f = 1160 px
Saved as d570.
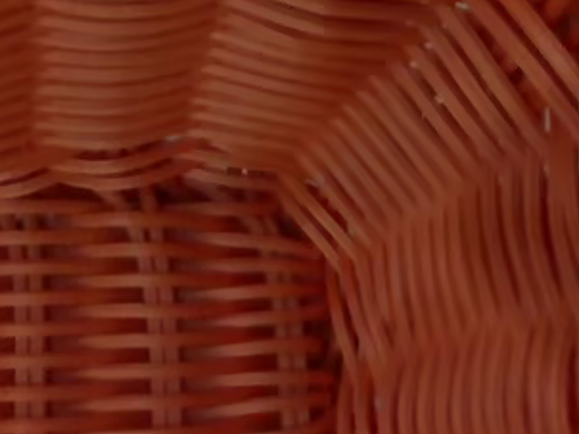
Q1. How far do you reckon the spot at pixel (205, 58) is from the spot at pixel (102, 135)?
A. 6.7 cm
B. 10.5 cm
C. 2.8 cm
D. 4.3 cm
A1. C

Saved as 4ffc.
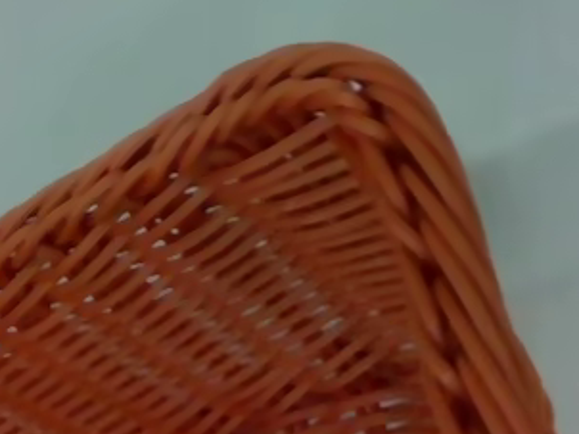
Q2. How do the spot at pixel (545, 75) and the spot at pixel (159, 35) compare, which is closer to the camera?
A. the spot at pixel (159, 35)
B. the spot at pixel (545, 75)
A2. B

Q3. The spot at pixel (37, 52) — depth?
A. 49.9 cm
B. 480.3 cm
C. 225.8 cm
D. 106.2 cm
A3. A

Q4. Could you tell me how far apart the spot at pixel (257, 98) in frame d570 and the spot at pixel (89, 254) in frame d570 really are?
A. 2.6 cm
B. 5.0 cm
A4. B

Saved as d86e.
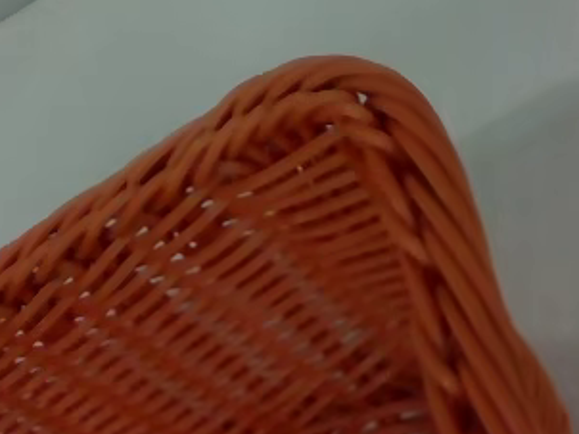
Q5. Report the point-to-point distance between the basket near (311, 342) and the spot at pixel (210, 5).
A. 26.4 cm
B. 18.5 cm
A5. B

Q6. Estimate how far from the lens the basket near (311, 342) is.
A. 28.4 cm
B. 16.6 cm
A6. A

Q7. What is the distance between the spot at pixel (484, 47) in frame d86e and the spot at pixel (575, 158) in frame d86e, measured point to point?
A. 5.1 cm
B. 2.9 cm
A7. A

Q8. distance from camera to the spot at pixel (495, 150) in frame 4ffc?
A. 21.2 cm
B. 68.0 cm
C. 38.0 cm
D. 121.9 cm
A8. C

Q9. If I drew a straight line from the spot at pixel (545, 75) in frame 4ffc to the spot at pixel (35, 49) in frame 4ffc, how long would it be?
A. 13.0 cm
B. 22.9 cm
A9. B

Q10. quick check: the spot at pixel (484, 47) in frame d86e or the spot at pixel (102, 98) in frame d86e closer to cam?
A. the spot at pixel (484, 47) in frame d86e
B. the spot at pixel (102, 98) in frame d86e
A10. A

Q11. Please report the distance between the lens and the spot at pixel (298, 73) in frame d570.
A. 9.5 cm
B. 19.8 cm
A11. B

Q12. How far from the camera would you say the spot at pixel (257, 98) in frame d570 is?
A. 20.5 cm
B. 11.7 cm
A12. A

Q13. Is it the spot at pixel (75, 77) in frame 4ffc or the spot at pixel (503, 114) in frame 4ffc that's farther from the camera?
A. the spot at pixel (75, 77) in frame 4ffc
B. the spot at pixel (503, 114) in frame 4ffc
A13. A

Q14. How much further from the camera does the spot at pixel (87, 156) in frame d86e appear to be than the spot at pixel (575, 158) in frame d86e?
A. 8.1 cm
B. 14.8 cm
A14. B

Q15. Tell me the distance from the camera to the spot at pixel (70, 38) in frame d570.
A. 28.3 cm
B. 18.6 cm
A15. B

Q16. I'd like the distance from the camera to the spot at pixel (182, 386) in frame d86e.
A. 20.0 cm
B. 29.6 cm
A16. B

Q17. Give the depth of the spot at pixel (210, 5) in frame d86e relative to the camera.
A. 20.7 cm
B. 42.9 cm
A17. B

